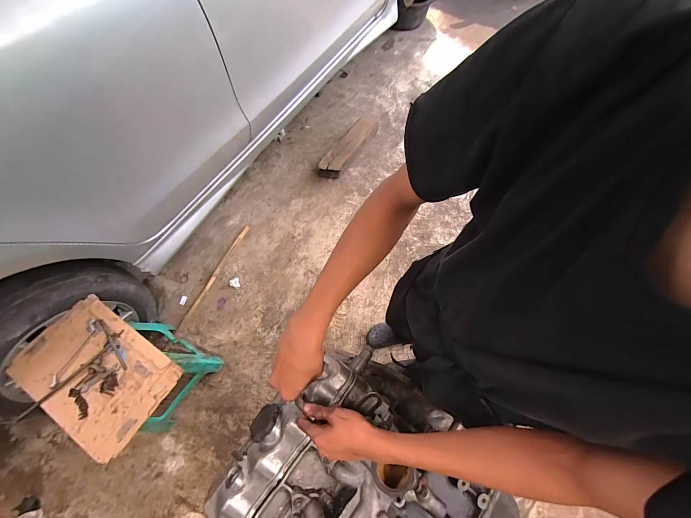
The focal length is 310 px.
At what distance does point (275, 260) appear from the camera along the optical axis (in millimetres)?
1490

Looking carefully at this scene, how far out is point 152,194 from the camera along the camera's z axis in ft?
3.240

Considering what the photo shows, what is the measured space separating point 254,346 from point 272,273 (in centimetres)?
33.9

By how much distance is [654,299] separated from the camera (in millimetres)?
183

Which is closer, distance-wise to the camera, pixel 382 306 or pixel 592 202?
pixel 592 202

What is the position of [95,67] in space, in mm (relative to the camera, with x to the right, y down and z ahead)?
(-589, -451, 721)

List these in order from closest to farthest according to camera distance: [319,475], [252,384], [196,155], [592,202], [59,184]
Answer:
[592,202]
[319,475]
[59,184]
[196,155]
[252,384]

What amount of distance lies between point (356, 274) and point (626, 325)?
0.276 meters

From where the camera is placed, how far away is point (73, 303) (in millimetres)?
929

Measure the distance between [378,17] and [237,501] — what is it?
1908 millimetres

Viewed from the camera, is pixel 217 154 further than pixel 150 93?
Yes

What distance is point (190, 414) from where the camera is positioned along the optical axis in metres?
1.242

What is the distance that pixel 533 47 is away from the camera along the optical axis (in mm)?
217

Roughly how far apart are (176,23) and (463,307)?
1115 mm

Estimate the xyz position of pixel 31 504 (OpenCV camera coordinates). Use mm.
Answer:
(-1120, 878, 1093)

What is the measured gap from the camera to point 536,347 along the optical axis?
0.263m

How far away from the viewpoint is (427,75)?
191.4cm

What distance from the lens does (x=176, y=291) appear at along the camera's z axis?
1.352m

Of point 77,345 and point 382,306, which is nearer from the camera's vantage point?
point 77,345

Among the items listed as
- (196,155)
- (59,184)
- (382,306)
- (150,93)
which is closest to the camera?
(59,184)

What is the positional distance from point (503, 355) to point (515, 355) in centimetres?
1.8

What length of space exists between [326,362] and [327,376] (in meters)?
0.024

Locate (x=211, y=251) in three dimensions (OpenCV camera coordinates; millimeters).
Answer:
(-669, -37, 1524)
